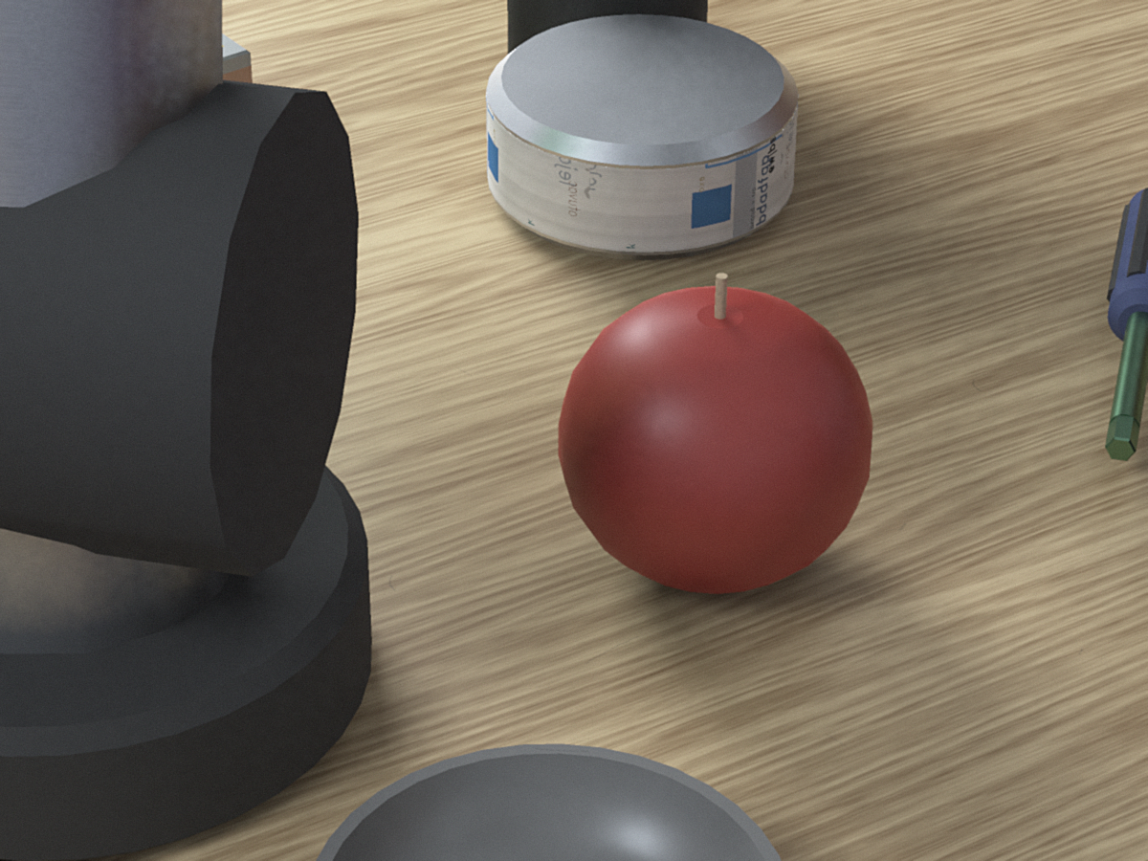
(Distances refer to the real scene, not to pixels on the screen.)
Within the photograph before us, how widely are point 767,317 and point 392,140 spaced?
22.7cm

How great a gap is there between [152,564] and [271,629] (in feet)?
0.09

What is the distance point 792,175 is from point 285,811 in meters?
0.28

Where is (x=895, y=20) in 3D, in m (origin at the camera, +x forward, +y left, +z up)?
(0.892, -0.100, 0.127)

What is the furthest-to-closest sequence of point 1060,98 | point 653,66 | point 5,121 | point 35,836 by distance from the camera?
point 1060,98
point 653,66
point 35,836
point 5,121

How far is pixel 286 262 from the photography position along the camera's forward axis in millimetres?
553

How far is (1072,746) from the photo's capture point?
607mm

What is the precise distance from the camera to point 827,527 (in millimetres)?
626

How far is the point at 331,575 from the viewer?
59.7 cm

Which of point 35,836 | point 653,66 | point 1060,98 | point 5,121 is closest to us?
point 5,121

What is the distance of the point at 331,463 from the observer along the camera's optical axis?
692mm

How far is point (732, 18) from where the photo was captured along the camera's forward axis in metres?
0.89

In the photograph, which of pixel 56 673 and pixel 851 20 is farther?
pixel 851 20

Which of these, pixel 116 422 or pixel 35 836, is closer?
pixel 116 422

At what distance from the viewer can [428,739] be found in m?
0.61

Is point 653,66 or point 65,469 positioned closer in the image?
point 65,469

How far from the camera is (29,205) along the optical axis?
0.52 m

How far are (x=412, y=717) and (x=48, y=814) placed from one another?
8.6 centimetres

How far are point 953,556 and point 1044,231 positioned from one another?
6.05 inches

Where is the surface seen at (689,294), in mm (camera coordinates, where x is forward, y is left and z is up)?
(636, -25, 30)

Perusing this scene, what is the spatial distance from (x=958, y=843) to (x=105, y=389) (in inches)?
7.70

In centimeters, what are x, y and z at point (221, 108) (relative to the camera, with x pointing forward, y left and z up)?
(53.9, 6.6, 6.0)

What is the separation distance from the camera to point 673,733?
0.61 meters
